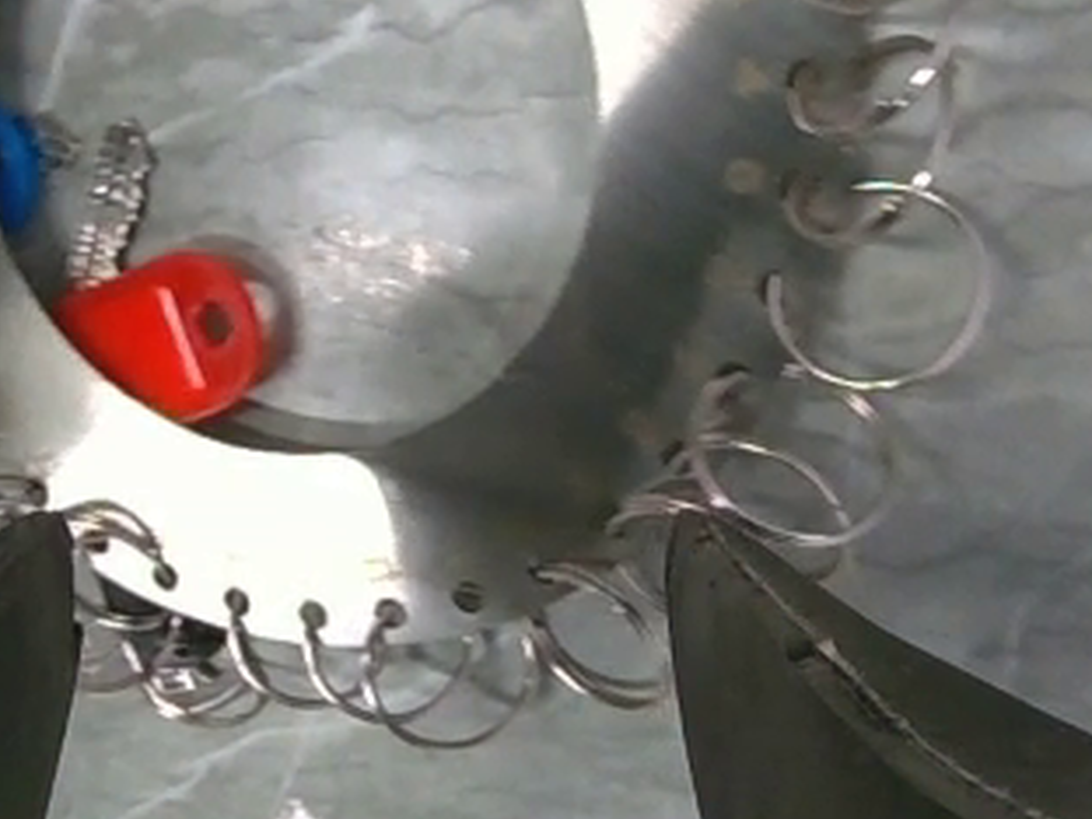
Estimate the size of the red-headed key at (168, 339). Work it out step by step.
True span ≈ 2.1 cm
Edges: (140, 269), (200, 418)
Apparent span = √((200 − 140)² + (418 − 269)²) = 161 px
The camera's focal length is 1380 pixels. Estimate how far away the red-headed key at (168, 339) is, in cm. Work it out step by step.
Depth = focal length × true span ÷ apparent span = 1380 × 2.1 ÷ 161 = 18.0 cm
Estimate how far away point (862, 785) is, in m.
0.085
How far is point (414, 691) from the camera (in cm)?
19.2
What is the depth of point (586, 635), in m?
0.179
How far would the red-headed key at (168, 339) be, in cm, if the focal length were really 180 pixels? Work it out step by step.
Depth = focal length × true span ÷ apparent span = 180 × 2.1 ÷ 161 = 2.3 cm
